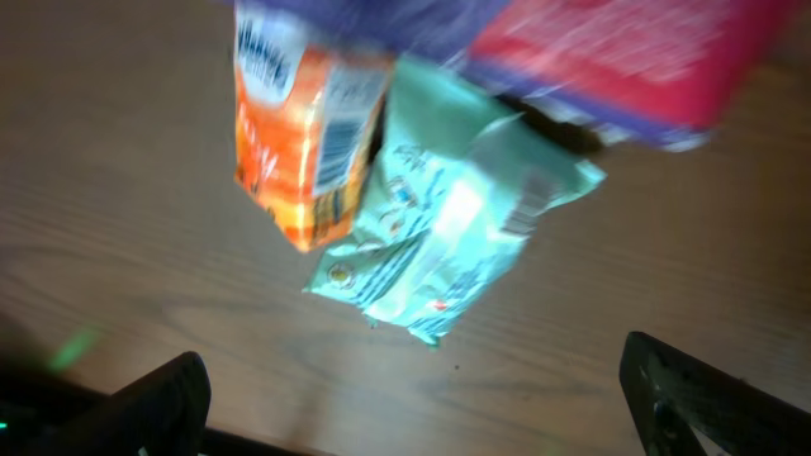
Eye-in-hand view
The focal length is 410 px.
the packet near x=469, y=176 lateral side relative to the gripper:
right
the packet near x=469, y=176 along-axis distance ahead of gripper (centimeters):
5.9
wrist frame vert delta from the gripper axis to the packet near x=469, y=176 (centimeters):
up: 3.0
